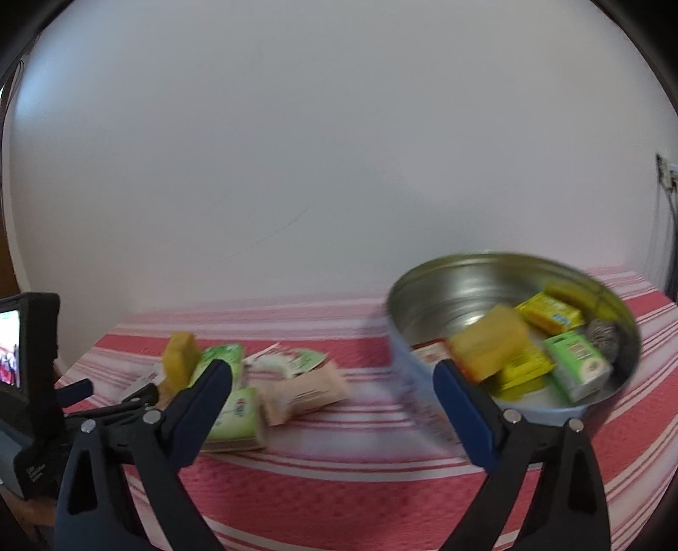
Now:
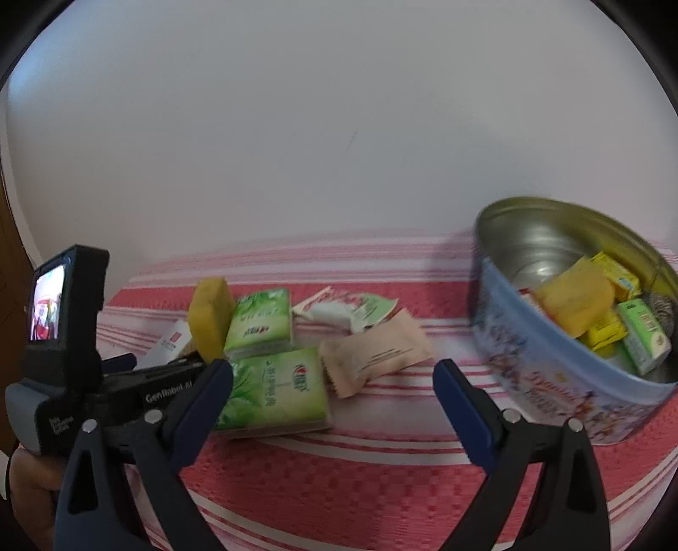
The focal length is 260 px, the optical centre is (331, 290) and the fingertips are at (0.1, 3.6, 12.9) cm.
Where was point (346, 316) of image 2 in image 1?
[283, 366]
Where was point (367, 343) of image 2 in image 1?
[294, 386]
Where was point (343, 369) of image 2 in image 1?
[275, 404]
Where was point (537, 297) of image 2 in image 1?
[449, 345]
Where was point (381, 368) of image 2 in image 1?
[304, 404]
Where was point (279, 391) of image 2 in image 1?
[224, 416]
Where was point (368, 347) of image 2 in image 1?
[295, 388]
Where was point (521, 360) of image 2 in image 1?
[418, 399]
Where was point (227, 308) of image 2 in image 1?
[193, 356]
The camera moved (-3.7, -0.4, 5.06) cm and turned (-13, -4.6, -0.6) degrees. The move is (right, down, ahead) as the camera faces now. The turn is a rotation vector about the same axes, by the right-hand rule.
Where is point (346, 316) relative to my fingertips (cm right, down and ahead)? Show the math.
Same point in image 1: (283, 366)
Lens distortion: small
Without the rotation = (283, 366) rotated by (13, 4.6, 0.6) degrees = (305, 304)
Parallax in x = 305 - 346 = -41 px
Pixels from centre = 305 - 331 = -26 px
Depth = (focal length × move right - pixels from centre × move ahead) / parallax = (260 × (-3.7) - (-26) × 5.06) / (-41) = (-962 - (-131.56)) / (-41) = -830.44 / (-41) = 20.3 cm
Right of the camera = (x - centre x) × depth / focal length = (346 - 331) × 20.3 / 260 = 1.2 cm
Down from the camera = (y - centre y) × depth / focal length = (316 - 290) × 20.3 / 260 = 2.0 cm
From the fingertips = (right, down, depth) - fingertips = (1.2, 2.0, 20.3) - (0.1, 3.6, 12.9) = (1.1, -1.6, 7.4) cm
Between the fingers? no
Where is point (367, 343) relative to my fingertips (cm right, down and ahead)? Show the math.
Same point in image 1: (294, 386)
Lens distortion: small
Without the rotation = (294, 386) rotated by (13, 4.6, 0.6) degrees = (316, 322)
Parallax in x = 316 - 367 = -51 px
Pixels from centre = 316 - 331 = -15 px
Depth = (focal length × move right - pixels from centre × move ahead) / parallax = (260 × (-3.7) - (-15) × 5.06) / (-51) = (-962 - (-75.9)) / (-51) = -886.1 / (-51) = 17.4 cm
Right of the camera = (x - centre x) × depth / focal length = (367 - 331) × 17.4 / 260 = 2.4 cm
Down from the camera = (y - centre y) × depth / focal length = (343 - 290) × 17.4 / 260 = 3.5 cm
From the fingertips = (right, down, depth) - fingertips = (2.4, 3.5, 17.4) - (0.1, 3.6, 12.9) = (2.3, -0.1, 4.5) cm
Between the fingers? no
